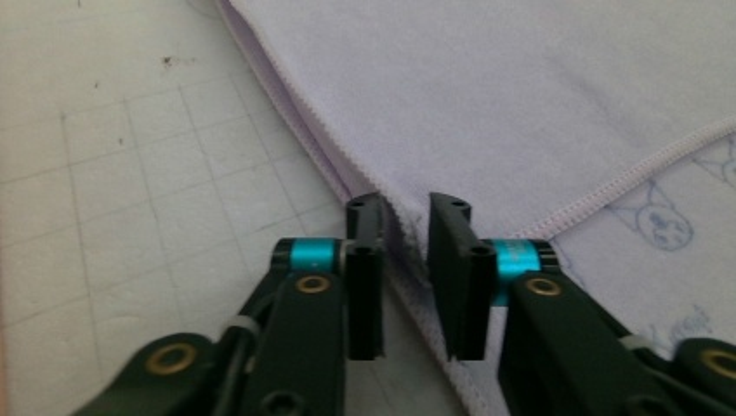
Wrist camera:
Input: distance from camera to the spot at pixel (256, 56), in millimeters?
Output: 157 mm
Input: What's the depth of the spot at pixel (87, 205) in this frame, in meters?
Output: 0.114 m
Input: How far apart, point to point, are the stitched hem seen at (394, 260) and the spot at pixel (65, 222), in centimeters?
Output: 9.8 cm
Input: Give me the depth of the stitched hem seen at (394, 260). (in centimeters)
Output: 9.9 cm
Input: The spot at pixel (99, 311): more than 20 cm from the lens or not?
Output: No
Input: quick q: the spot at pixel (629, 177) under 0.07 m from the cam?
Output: No
